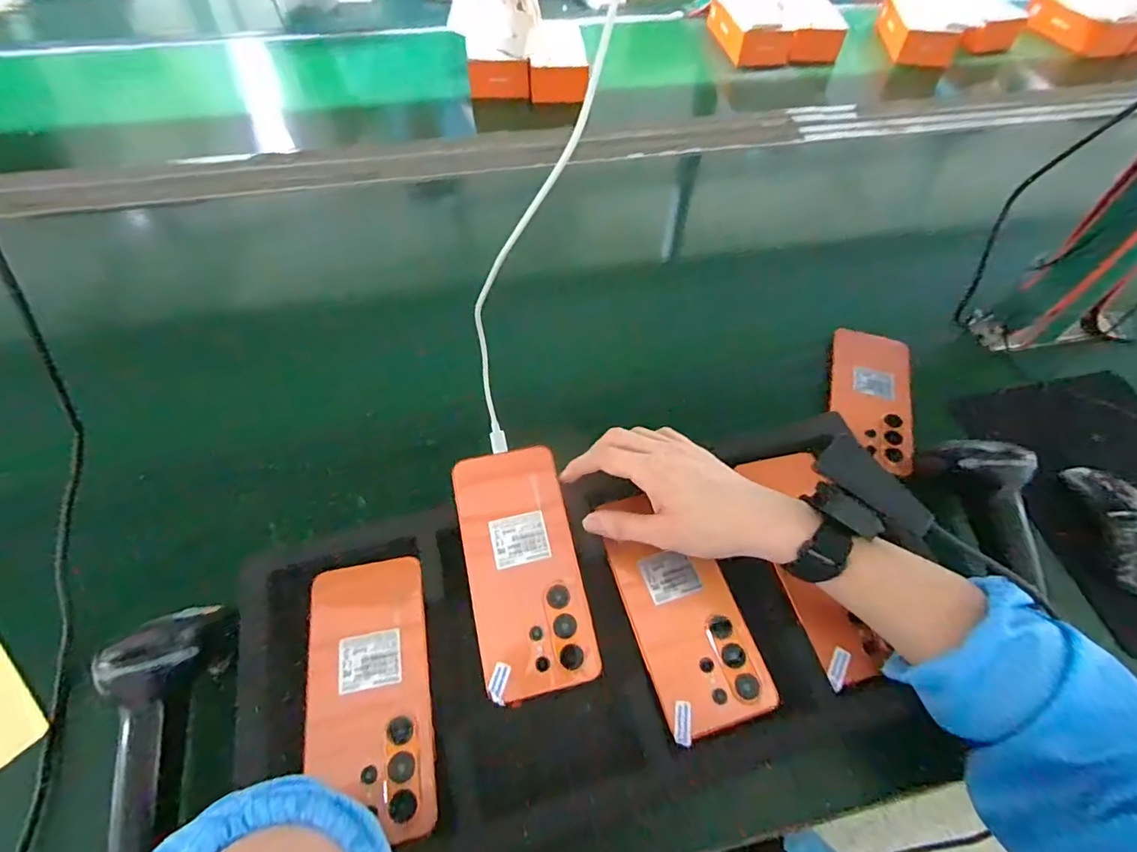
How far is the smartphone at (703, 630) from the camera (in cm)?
39.2
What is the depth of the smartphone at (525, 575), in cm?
39.1
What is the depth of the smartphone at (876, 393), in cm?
54.8
